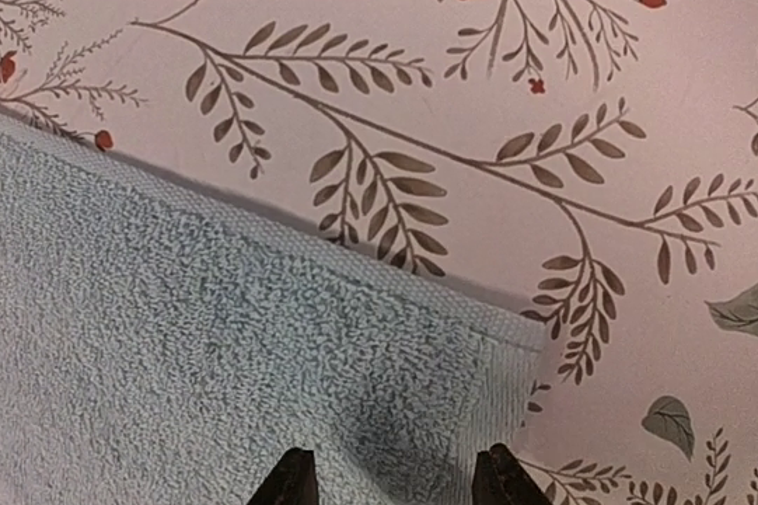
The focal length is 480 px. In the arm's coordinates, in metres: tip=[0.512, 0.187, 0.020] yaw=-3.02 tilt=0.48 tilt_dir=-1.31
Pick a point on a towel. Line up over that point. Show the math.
Towel: pixel (145, 338)
Where the gripper would land: (398, 442)
Offset right in the image ≈ -0.067 m
Offset up in the image ≈ 0.024 m
Image right, in the arm's axes = (cos(yaw), sin(yaw)) = (cos(-3.02), sin(-3.02)) = (-0.993, -0.121)
Image up, in the arm's axes = (-sin(yaw), cos(yaw)) = (0.121, -0.993)
Move = offset right × image right + offset up × image up = -0.067 × (-0.993, -0.121) + 0.024 × (0.121, -0.993) = (0.069, -0.016) m
Goal = tip + move = (0.512, 0.187) + (0.069, -0.016) = (0.581, 0.171) m
Length of the move = √(0.069² + (-0.016)²) = 0.071 m
Lined up before the move (within 0.02 m)? 0.071 ≥ 0.02, so no
